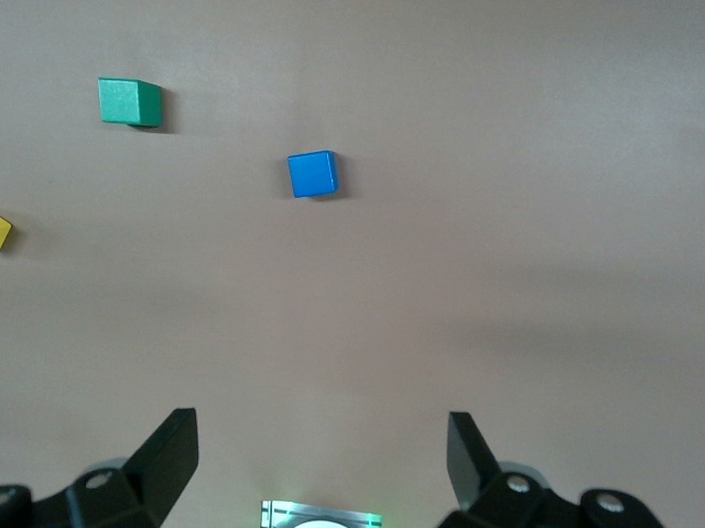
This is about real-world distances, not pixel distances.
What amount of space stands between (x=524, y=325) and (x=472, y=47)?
363 mm

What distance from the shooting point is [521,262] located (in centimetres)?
56.3

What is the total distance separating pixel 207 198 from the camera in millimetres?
569

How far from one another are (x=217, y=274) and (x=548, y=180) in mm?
455

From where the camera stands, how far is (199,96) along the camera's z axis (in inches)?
21.11

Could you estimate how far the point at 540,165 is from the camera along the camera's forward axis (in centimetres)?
53.1

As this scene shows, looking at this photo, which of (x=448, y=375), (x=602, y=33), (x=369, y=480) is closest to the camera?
(x=602, y=33)

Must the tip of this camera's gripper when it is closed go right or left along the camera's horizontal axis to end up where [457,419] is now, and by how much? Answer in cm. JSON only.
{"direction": "right", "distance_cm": 4.5}

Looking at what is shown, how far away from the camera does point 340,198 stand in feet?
1.83

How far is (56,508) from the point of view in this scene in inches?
4.03

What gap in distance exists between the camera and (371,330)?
601 mm

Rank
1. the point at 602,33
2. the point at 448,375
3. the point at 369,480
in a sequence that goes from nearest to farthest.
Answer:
1. the point at 602,33
2. the point at 448,375
3. the point at 369,480

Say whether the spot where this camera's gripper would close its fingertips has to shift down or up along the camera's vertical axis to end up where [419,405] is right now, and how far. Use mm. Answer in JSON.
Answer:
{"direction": "down", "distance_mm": 146}

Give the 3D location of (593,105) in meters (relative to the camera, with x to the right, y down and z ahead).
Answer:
(0.287, -0.194, 0.509)

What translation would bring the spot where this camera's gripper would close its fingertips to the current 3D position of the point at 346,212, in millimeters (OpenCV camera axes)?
(-1, -129, 398)

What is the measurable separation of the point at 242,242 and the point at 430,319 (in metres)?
0.28

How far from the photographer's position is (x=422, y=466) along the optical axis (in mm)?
653

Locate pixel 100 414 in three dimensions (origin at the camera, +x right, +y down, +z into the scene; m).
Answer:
(-0.402, 0.235, 0.667)

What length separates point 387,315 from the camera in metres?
0.59

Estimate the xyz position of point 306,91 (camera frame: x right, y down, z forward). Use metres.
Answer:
(-0.060, -0.216, 0.527)

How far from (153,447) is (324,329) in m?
0.48

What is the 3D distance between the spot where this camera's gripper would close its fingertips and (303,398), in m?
0.50

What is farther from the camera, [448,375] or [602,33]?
[448,375]

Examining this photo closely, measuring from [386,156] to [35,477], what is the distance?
2.541 ft

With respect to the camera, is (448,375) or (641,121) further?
(448,375)

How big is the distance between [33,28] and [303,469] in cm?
70.9
